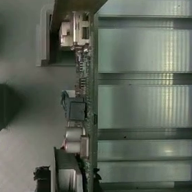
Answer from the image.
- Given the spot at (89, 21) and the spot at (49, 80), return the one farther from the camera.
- the spot at (49, 80)
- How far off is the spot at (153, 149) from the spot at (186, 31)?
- 8.6 centimeters
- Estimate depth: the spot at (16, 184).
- 18.1 centimeters
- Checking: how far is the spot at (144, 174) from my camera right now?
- 20.3 centimeters
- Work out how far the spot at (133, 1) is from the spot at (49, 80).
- 8.1 centimeters
